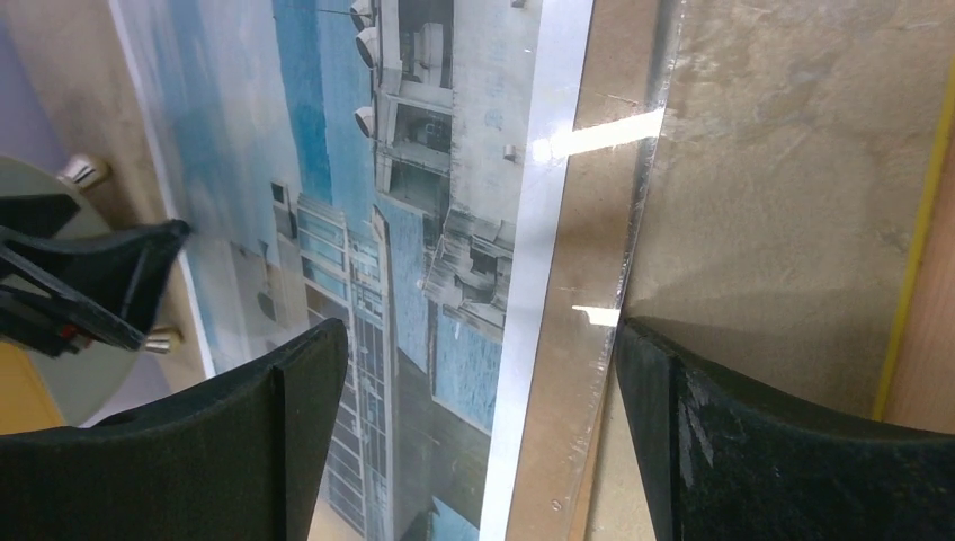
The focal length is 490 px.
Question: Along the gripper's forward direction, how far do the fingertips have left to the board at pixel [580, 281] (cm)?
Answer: 1.3 centimetres.

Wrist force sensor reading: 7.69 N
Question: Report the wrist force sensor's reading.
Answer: 7.69 N

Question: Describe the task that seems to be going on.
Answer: The gripper seems to be reaching for or handling a flat picture panel by its edge.

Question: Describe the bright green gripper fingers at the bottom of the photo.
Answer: The gripper fingers at the bottom are black, not bright green.

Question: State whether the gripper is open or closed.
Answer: The gripper is open, with its two black fingers spread apart.

